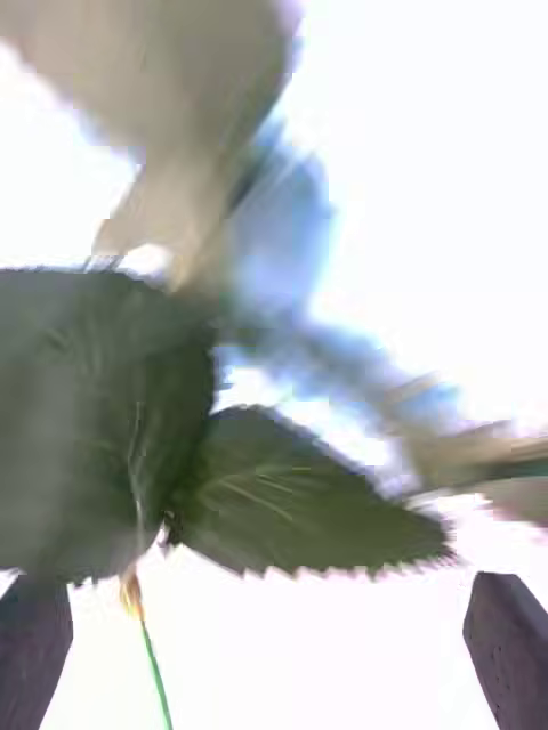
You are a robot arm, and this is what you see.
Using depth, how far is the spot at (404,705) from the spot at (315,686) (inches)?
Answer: 2.9 in
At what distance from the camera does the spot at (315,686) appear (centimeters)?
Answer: 37.6 cm
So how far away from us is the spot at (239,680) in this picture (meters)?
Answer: 0.411 m
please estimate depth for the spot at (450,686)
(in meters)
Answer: 0.323 m
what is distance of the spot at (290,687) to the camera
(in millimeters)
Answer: 388 mm
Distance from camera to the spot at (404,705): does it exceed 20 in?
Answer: nope
